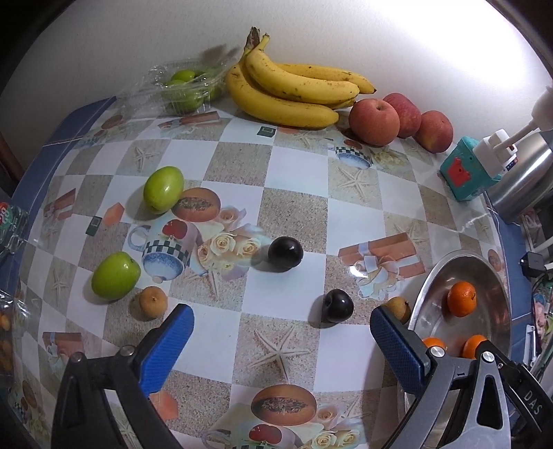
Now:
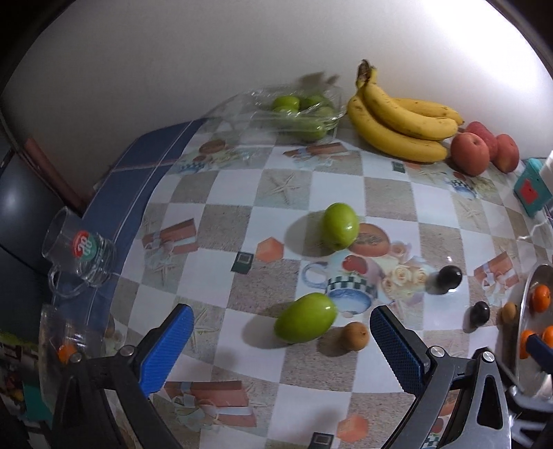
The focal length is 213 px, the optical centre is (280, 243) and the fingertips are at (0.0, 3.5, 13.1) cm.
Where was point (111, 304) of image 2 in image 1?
[20, 267]
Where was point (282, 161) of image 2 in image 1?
[153, 132]
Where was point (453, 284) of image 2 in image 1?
[286, 260]
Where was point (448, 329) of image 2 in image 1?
[282, 317]
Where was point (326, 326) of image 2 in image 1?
[127, 286]
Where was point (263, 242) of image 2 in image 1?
[111, 208]
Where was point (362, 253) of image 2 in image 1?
[185, 217]
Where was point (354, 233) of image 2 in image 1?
[172, 196]
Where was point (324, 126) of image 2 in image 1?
[197, 95]
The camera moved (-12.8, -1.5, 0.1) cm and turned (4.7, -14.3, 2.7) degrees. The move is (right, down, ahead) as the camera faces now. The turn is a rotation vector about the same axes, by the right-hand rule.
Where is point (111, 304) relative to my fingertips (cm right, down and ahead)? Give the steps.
Same point in image 1: (20, 267)
Lens distortion: too large to triangulate
Depth by eye: about 22.4 cm
Right of the camera: about -24.1 cm
Down from the camera: about 8.7 cm
From the fingertips = (right, down, depth) - fingertips = (-24.1, 8.7, 22.4) - (0.0, 3.5, 13.1) = (-24.1, 5.2, 9.3) cm
Is that point where the fingertips would close? no
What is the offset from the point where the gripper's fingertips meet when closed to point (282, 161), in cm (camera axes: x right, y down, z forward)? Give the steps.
Same point in image 1: (153, 132)
Lens distortion: too large to triangulate
Depth by eye: about 28.5 cm
Right of the camera: about 0.4 cm
Down from the camera: about -11.6 cm
From the fingertips = (right, down, depth) - fingertips = (0.4, -11.6, 28.5) - (0.0, 3.5, 13.1) = (0.4, -15.1, 15.4) cm
Is that point where the fingertips would close? no
